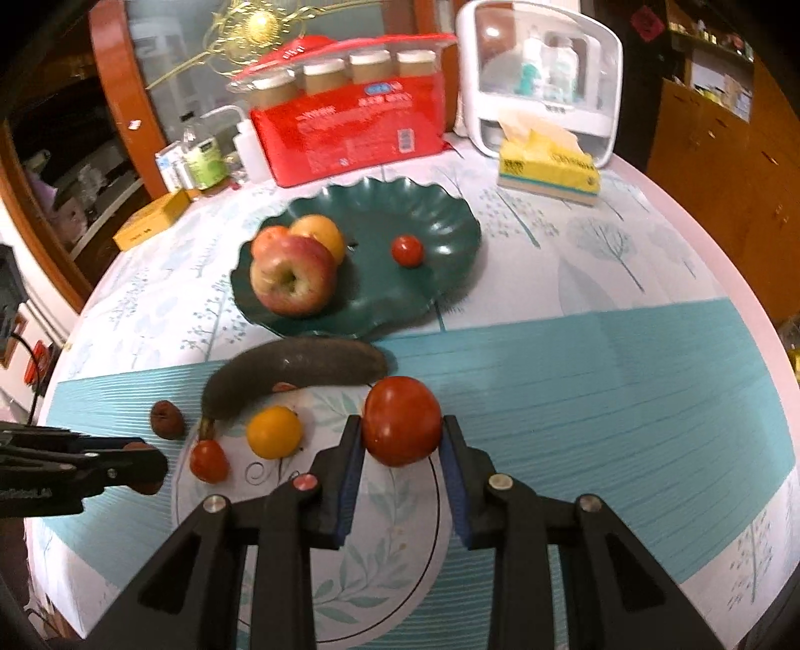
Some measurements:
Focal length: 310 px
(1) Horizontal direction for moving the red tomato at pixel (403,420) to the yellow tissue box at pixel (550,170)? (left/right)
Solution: Right
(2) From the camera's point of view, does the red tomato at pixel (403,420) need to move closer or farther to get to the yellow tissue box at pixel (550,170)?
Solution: Farther
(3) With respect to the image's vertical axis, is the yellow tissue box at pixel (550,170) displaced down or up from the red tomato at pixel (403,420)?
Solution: Up
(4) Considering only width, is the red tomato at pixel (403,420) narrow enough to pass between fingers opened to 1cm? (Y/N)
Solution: N
